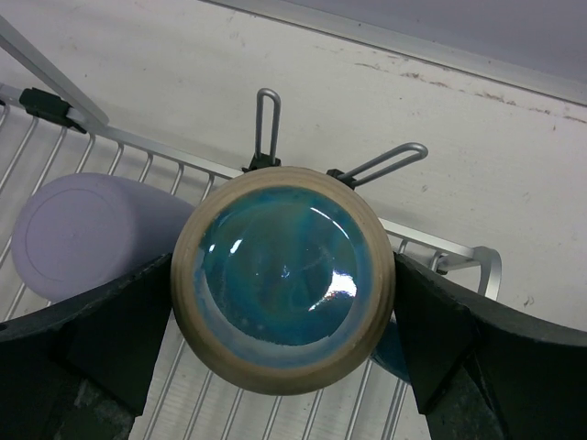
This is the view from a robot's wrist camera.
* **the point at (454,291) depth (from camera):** 0.100 m
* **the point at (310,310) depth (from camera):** 0.124 m
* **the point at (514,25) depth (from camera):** 0.298 m
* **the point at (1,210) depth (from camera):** 0.296 m
